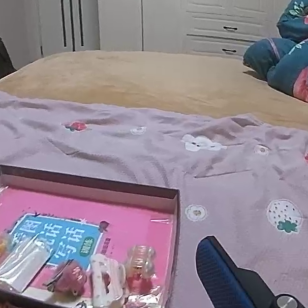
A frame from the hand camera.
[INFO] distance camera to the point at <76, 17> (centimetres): 308
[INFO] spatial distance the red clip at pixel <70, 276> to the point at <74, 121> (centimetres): 47
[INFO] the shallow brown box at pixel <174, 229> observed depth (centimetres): 39
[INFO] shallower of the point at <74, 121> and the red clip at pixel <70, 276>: red clip at pixel <70, 276>
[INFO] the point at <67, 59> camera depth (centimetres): 149
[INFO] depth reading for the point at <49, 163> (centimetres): 53
